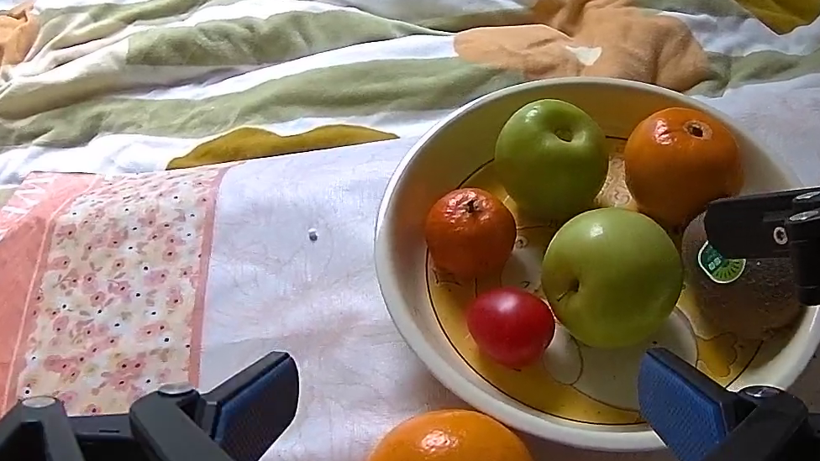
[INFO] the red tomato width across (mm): 34
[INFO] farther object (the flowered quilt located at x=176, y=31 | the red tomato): flowered quilt
